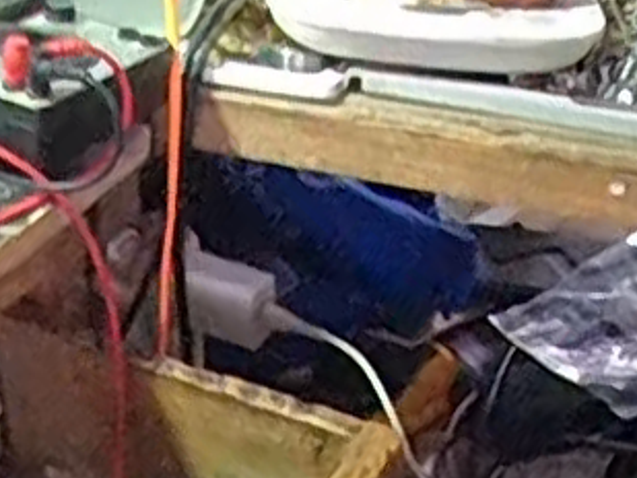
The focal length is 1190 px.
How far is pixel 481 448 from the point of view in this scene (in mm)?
882

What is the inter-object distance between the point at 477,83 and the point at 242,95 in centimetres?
11.3

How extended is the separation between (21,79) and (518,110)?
23.0 cm

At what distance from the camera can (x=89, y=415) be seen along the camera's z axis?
56.6 cm

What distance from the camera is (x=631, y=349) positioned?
0.856 m

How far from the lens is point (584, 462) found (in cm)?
83.5

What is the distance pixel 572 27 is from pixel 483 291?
0.337 metres

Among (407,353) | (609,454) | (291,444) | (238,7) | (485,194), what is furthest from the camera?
(407,353)

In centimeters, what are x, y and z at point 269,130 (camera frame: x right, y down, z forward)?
(-2.4, -5.3, 58.1)

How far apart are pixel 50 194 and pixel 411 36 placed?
19.3cm

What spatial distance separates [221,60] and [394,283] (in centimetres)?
34.2

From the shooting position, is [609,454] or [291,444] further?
[609,454]

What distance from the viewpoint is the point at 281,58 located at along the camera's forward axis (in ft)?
1.948

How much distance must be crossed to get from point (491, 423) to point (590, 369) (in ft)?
0.279

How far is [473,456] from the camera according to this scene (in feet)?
2.899

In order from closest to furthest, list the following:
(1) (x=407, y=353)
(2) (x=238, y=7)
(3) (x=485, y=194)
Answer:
(3) (x=485, y=194) < (2) (x=238, y=7) < (1) (x=407, y=353)

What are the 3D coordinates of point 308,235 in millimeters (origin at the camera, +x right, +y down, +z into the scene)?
(-8, -2, 899)

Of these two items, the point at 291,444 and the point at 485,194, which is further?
the point at 485,194

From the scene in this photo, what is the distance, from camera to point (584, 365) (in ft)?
2.764

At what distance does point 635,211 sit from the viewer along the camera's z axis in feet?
1.775

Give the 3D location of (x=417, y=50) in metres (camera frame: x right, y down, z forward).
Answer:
(0.047, -0.091, 0.576)

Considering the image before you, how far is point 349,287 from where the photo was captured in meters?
0.916

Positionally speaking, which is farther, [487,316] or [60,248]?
[487,316]
